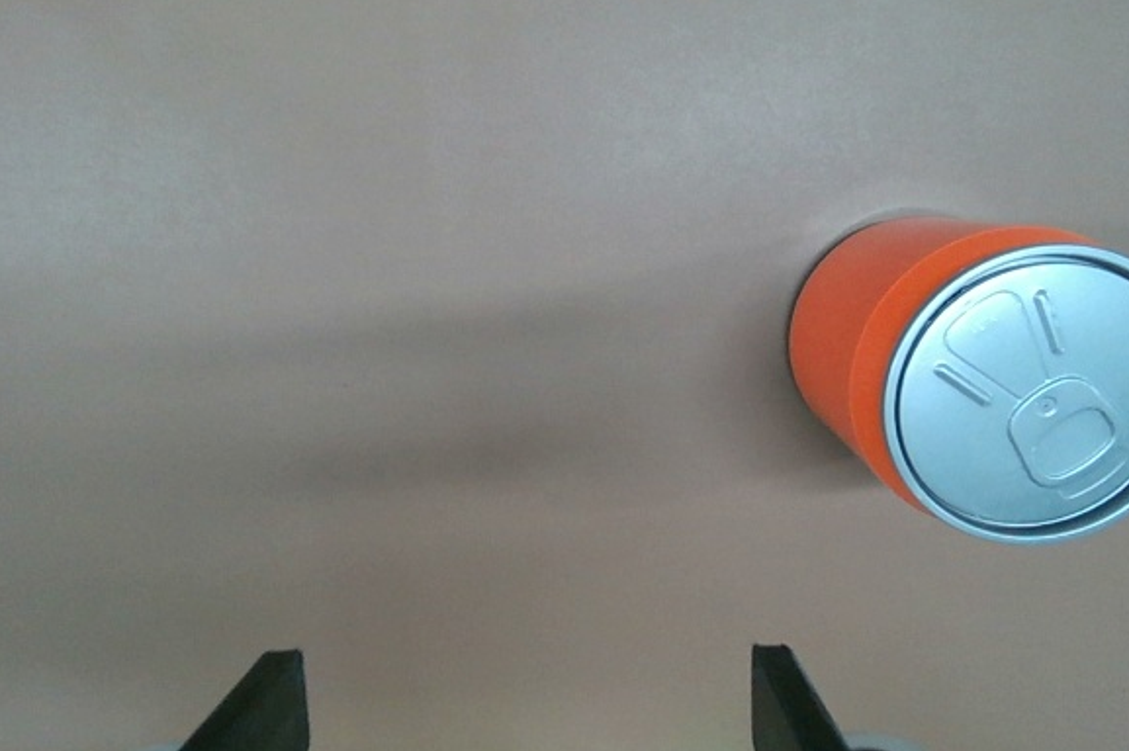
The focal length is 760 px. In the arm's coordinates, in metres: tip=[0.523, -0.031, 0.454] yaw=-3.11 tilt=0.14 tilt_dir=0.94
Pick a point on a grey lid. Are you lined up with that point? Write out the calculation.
Grey lid: pixel (1041, 397)
Going straight down, the gripper lands at: (609, 329)
Error right in the image ≈ 0.235 m
Error up in the image ≈ -0.004 m
Image right, in the arm's axes = (cos(yaw), sin(yaw)) = (cos(-3.11), sin(-3.11)) = (-1.000, -0.032)
Image up, in the arm's axes = (-sin(yaw), cos(yaw)) = (0.032, -1.000)
Move = error right × image right + error up × image up = 0.235 × (-1.000, -0.032) + (-0.004) × (0.032, -1.000) = (-0.235, -0.004) m
Goal = tip + move = (0.523, -0.031) + (-0.235, -0.004) = (0.288, -0.035) m
Length of the move = √((-0.235)² + (-0.004)²) = 0.235 m
Lined up (within 0.02 m)? 0.235 ≥ 0.02, so no
